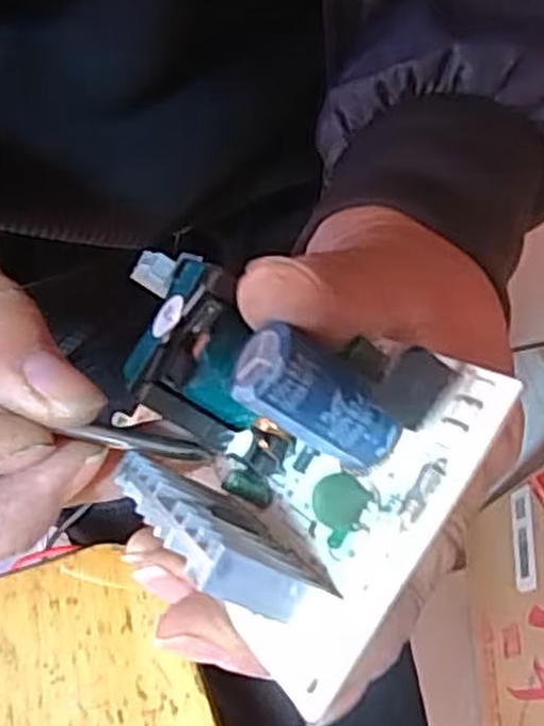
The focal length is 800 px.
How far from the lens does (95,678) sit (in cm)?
27.0

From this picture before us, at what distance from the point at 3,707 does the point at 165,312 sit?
16.5 centimetres

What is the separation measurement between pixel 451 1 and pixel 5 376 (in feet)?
0.674

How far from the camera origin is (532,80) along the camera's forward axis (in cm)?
26.1

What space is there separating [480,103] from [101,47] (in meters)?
0.125

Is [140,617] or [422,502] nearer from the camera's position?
[422,502]

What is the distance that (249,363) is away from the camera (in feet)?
0.521

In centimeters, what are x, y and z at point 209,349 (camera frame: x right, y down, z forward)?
(-1.5, -0.3, 17.8)

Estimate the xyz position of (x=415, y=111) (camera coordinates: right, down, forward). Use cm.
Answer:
(4.4, -8.0, 26.6)

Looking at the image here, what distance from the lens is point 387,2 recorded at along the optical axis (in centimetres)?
28.1

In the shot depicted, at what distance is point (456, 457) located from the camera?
152 mm

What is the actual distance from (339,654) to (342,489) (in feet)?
0.099

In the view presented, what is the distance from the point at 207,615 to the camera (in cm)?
17.3

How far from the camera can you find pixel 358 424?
0.527 ft

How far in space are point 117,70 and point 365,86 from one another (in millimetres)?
84

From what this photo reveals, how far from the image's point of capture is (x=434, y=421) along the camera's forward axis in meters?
0.160

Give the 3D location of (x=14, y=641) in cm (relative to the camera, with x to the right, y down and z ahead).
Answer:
(-9.2, 9.9, 27.0)

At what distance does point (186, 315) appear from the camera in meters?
0.180
